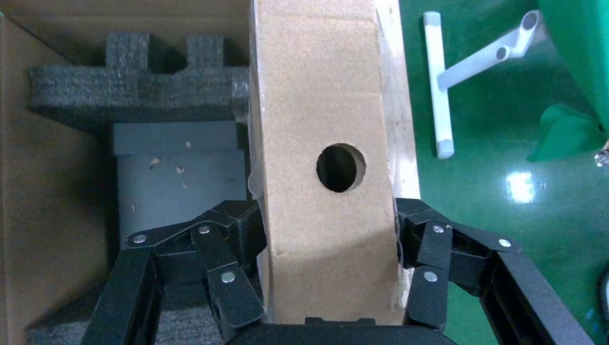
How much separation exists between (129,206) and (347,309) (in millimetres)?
408

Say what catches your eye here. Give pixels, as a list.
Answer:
- box [323, 108]

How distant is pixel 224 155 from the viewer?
45.6cm

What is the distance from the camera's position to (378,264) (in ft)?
0.404

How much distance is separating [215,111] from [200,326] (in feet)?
0.778

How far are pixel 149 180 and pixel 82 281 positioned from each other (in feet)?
0.483

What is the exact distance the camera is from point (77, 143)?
1.260 ft

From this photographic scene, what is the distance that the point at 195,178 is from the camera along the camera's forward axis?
1.477 ft

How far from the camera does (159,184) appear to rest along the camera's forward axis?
440 millimetres

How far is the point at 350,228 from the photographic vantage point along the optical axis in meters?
0.122

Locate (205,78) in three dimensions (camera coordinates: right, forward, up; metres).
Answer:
(-0.108, 0.333, 0.104)

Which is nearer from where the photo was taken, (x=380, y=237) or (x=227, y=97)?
(x=380, y=237)

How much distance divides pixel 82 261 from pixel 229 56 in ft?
1.025

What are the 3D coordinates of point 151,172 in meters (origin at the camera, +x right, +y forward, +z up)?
(-0.218, 0.438, 0.004)

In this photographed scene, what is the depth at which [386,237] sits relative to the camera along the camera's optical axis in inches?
4.89

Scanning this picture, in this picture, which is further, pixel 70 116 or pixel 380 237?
pixel 70 116

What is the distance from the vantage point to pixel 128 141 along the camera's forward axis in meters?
0.400

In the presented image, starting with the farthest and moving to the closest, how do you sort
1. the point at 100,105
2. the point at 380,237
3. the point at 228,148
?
the point at 228,148
the point at 100,105
the point at 380,237
